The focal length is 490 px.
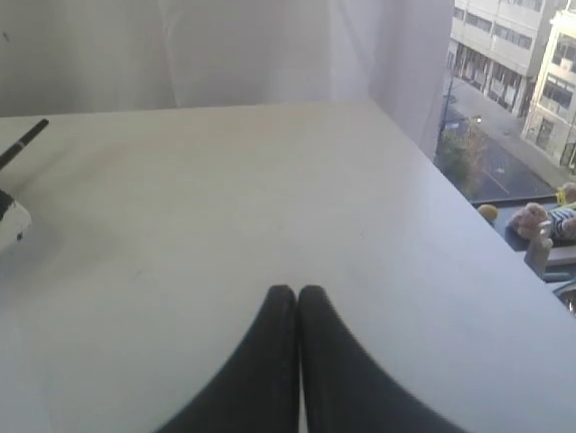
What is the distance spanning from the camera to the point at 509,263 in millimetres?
425

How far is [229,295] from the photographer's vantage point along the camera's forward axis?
384mm

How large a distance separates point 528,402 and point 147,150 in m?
0.469

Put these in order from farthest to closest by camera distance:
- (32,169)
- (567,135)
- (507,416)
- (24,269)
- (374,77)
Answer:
1. (567,135)
2. (374,77)
3. (32,169)
4. (24,269)
5. (507,416)

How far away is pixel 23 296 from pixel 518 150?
2372 millimetres

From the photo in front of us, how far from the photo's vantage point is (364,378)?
0.258 feet

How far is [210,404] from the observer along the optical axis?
7.3 centimetres

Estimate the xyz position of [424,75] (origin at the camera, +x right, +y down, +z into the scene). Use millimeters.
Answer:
(226, -233, 811)

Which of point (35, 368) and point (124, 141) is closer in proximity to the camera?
point (35, 368)

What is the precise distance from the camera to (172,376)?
0.321 meters

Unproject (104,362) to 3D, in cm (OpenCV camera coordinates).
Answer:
(-12.0, 9.5, 32.9)

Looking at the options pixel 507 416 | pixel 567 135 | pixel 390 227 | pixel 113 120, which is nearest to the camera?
pixel 507 416

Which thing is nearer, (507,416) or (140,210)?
(507,416)

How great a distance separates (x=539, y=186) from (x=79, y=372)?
6.999 ft

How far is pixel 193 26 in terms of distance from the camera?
725mm

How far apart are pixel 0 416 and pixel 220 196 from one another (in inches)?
10.62

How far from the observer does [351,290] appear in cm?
39.1

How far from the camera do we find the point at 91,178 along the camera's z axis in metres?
0.535

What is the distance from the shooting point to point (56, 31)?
703 mm

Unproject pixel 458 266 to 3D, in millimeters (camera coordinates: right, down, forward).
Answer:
(143, 41, 420)

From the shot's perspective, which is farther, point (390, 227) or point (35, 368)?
point (390, 227)

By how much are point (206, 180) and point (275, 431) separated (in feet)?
1.588

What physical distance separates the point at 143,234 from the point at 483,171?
1.997 m
